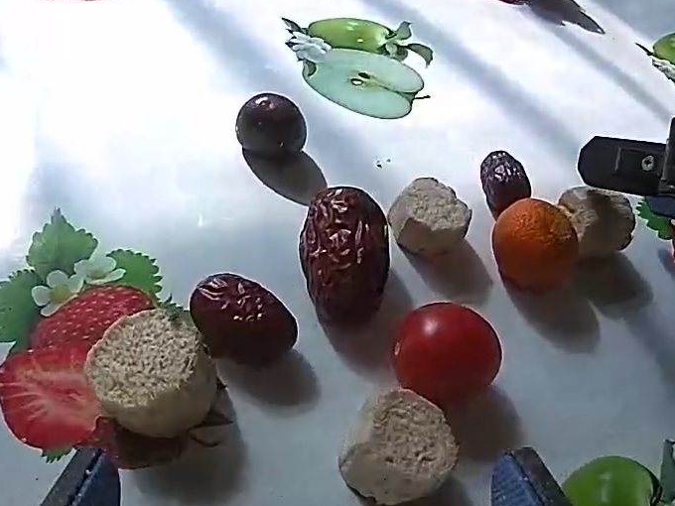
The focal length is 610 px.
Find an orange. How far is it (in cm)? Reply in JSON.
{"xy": [532, 238], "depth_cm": 19.6}
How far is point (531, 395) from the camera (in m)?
0.185
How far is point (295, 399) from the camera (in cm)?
17.4
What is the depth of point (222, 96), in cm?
25.1
